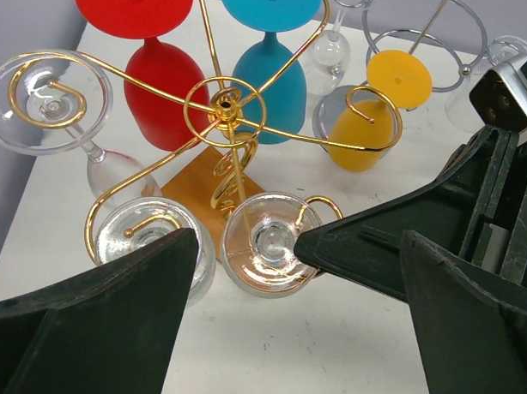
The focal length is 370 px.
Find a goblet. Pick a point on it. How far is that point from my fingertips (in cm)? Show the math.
Where the fingertips would meet: at (297, 236), depth ~ 14.9 cm
Goblet: at (45, 94), depth ~ 21.8 cm
Forward = object depth - fingertip depth = 21.8 - 14.9 = 6.9 cm
Right of the fingertips ~ -15.2 cm
Down from the fingertips ~ -7.6 cm
Total distance = sqrt(forward**2 + right**2 + down**2) = sqrt(6.9**2 + (-15.2)**2 + (-7.6)**2) = 18.3 cm
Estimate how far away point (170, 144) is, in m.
0.373
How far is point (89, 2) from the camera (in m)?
0.239
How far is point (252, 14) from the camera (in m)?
0.264
